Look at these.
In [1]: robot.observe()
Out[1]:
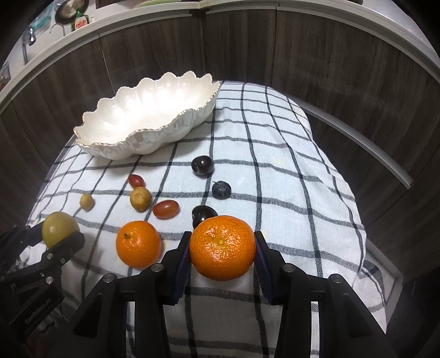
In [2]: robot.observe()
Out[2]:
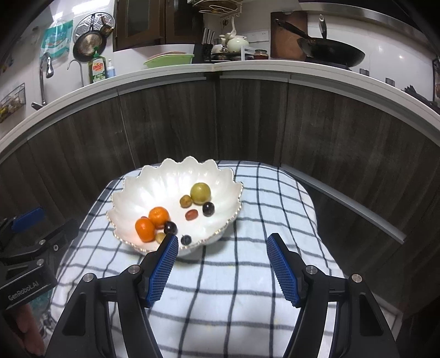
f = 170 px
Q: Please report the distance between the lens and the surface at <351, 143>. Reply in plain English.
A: Its depth is about 37.7 cm.
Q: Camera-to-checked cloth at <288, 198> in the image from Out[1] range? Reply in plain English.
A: The camera is 18.2 cm from the checked cloth at <288, 198> in the image from Out[1].
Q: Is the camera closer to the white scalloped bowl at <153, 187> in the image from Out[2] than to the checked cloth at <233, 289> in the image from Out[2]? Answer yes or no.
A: no
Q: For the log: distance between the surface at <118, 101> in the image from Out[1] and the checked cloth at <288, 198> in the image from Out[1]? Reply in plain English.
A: The distance is about 40.7 cm.
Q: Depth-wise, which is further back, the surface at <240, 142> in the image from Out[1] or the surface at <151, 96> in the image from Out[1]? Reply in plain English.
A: The surface at <151, 96> in the image from Out[1] sits farther back.
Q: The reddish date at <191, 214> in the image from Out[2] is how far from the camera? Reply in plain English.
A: I'd estimate 34.2 cm.
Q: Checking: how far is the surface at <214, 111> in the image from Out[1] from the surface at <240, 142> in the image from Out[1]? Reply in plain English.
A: Estimated: 11.5 cm.
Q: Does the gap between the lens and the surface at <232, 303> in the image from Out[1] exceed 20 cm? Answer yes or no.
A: no
